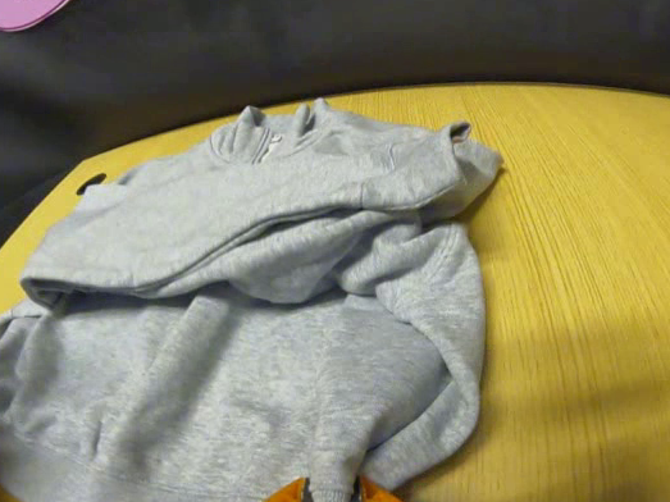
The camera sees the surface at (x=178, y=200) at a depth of 0.294 m.
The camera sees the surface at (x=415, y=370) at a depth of 0.162 m.
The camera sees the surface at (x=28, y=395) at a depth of 0.197 m.
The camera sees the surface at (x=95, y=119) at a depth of 0.526 m.
